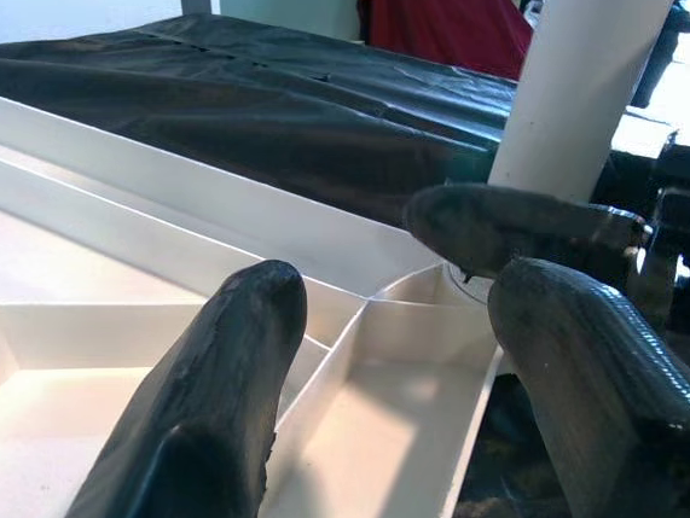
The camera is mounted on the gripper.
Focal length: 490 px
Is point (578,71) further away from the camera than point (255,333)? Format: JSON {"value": true}
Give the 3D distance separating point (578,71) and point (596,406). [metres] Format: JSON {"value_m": 0.109}
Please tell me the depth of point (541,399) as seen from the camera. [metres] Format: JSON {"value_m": 0.079}
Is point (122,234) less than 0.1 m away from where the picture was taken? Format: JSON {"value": false}
